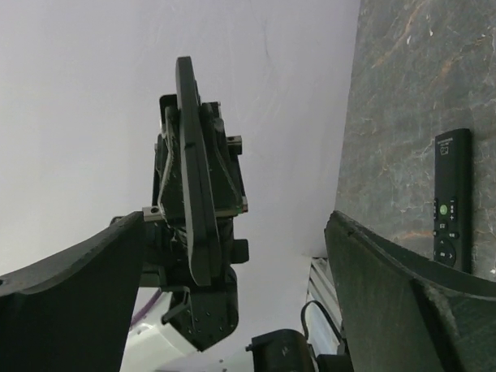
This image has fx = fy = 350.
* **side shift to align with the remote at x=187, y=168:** Left: 0.9 inches
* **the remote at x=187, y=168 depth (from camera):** 6.7 inches
